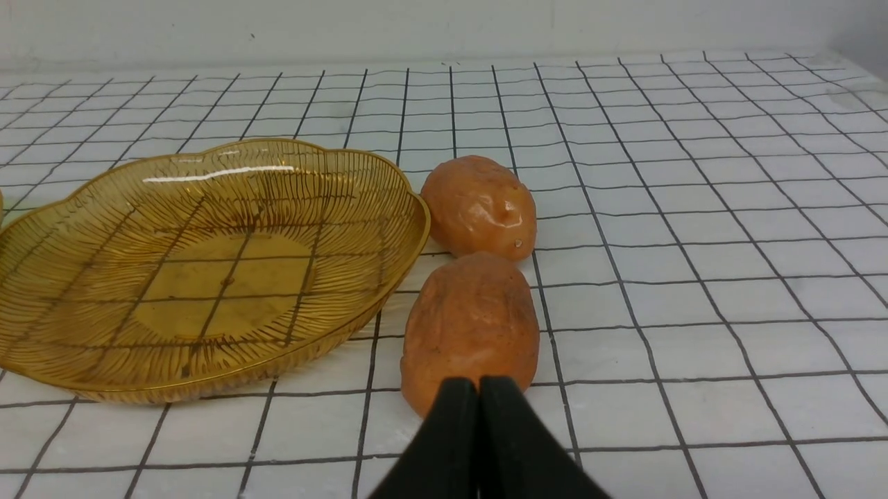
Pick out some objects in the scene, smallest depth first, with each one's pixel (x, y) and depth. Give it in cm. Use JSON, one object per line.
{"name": "orange-brown potato", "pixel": [474, 317], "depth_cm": 27.0}
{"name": "orange-brown potato", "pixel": [474, 203], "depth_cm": 37.1}
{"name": "amber plastic bowl", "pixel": [177, 277], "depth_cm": 39.5}

